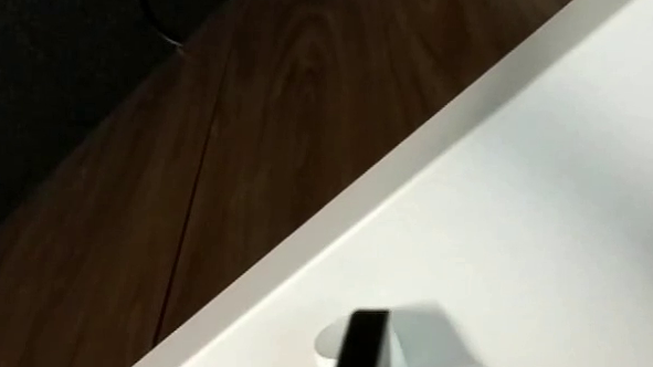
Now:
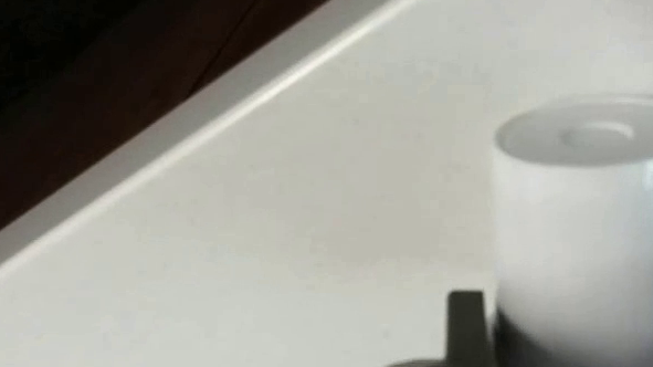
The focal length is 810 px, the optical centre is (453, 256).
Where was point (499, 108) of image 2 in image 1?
[317, 326]
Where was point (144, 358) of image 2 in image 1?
out of view
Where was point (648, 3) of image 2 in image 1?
[367, 281]
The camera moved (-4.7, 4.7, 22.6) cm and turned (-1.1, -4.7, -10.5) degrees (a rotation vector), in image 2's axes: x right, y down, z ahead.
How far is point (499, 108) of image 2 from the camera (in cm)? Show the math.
In image 1: (317, 326)
Lens distortion: small
Corrected for the turn = (317, 326) rotated by (1.1, 4.7, 10.5) degrees = (375, 290)
Disparity in y = 290 - 108 = 182 px
Pixels from centre = 290 - 256 = 34 px
Depth = (focal length · move down - pixels from centre · move ahead) / disparity = (810 · 4.7 - 34 · 22.6) / 182 = (3807 - 768.4) / 182 = 3038.6 / 182 = 16.7 cm
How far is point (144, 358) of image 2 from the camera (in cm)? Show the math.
In image 1: out of view, so can't triangulate
Depth by eye ≈ 21.7 cm
